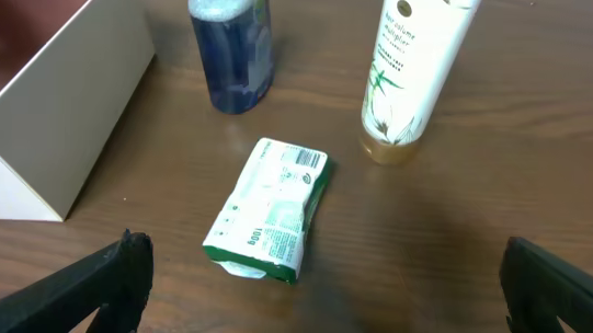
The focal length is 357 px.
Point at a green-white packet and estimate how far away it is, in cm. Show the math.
Position in the image: (270, 210)
Endpoints: (245, 276), (287, 142)
Size in the image = √((287 - 245)² + (276 - 142)²) = 140 px
Actual size ≈ 8.9 cm
Distance = focal length · actual size / size in the image = 357 · 8.9 / 140 = 22.7 cm
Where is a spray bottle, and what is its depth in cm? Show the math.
Position in the image: (231, 37)
Endpoints: (192, 28), (270, 22)
Size in the image = √((270 - 192)² + (28 - 22)²) = 78 px
Actual size ≈ 5.9 cm
Distance = focal length · actual size / size in the image = 357 · 5.9 / 78 = 27.0 cm
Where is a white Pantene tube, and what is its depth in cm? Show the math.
Position in the image: (427, 37)
Endpoints: (379, 21), (455, 56)
Size in the image = √((455 - 379)² + (56 - 21)²) = 84 px
Actual size ≈ 4.8 cm
Distance = focal length · actual size / size in the image = 357 · 4.8 / 84 = 20.4 cm
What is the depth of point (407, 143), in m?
0.257
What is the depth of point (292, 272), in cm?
19.4
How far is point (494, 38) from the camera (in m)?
0.410
